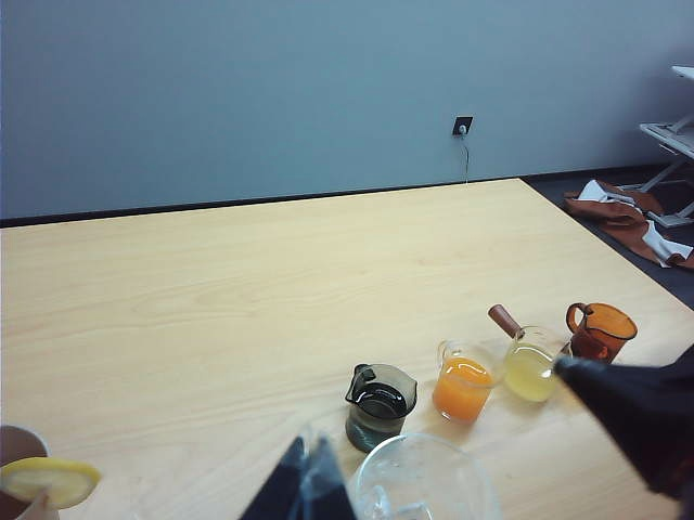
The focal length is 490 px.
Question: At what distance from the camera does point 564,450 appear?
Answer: The depth is 0.49 meters.

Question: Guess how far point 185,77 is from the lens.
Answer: Close to 1.69 meters.

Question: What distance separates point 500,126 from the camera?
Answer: Roughly 2.43 meters.

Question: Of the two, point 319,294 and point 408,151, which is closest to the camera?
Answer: Point 319,294, it seems.

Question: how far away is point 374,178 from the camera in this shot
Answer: Somewhere near 2.32 meters.

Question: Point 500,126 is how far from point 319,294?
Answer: Best guess: 2.09 meters.

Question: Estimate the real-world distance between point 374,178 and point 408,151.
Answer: It's about 0.20 meters.

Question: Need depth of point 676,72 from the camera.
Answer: Depth: 2.41 meters.

